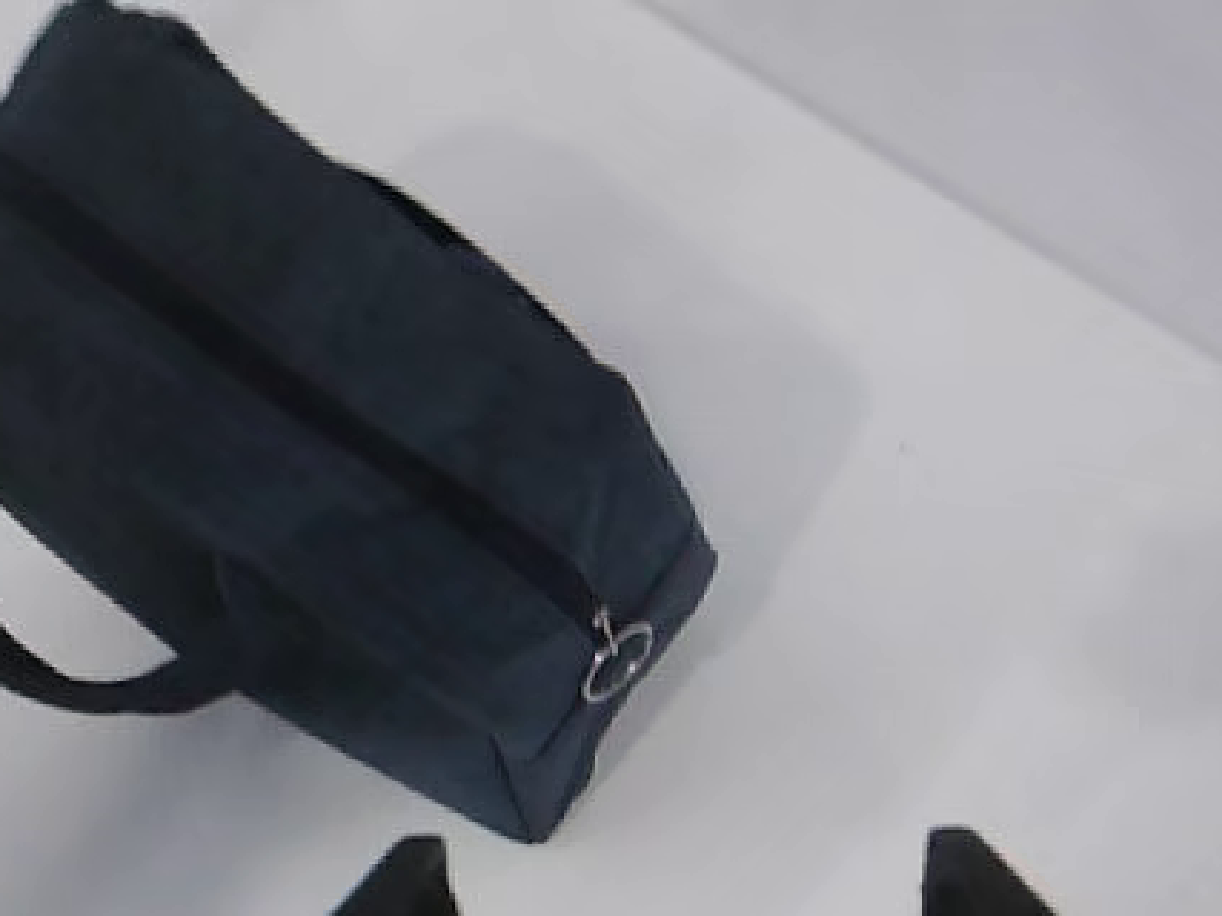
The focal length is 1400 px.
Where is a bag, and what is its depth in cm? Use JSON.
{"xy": [216, 359], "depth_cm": 37.7}
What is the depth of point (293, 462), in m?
0.374
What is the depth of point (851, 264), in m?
0.662
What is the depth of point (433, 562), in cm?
37.8
